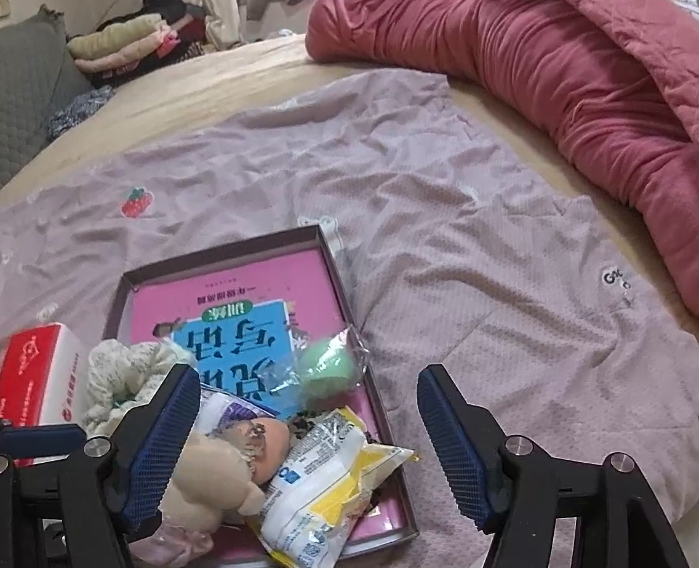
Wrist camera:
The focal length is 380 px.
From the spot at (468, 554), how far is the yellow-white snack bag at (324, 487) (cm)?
About 10.6 centimetres
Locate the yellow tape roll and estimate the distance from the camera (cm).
There isn't a yellow tape roll in this view.
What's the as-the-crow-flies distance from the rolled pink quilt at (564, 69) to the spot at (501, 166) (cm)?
About 18.2 centimetres
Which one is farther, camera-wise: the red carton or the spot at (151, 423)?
The red carton
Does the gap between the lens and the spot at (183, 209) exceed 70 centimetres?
Nope
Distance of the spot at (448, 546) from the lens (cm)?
About 19.0 centimetres
